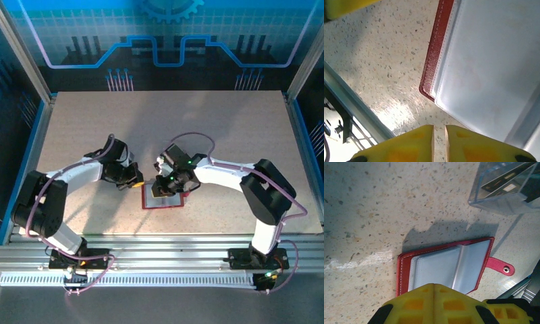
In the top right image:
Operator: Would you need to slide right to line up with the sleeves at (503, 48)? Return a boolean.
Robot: True
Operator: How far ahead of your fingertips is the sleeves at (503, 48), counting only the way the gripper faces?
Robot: 0.030 meters
